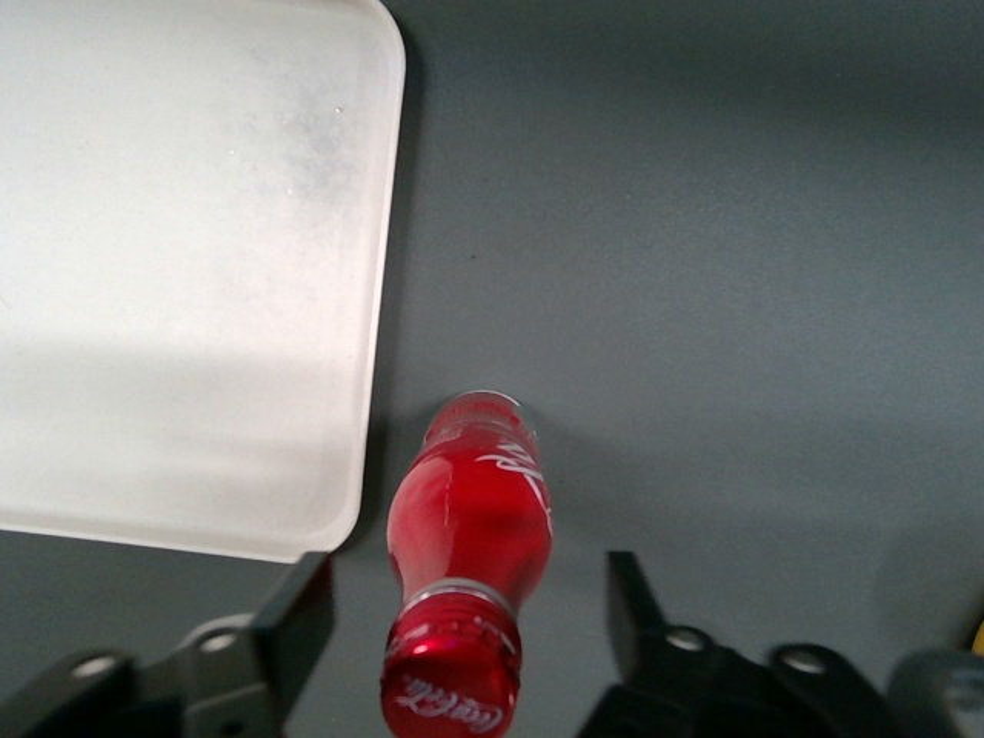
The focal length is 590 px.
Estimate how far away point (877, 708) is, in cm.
8.3
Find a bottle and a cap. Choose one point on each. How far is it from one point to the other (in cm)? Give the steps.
Bottle: at (469, 537), depth ≈ 15.0 cm
Cap: at (449, 684), depth ≈ 11.0 cm
Offset in the image plane ≈ 1.7 cm
Depth offset = 15.0 - 11.0 = 4.0 cm
Distance = √(offset in the image plane² + depth offset²) = √(1.7² + 4.0²) = 4.3 cm
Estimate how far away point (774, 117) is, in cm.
27.4
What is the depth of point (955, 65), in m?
0.27
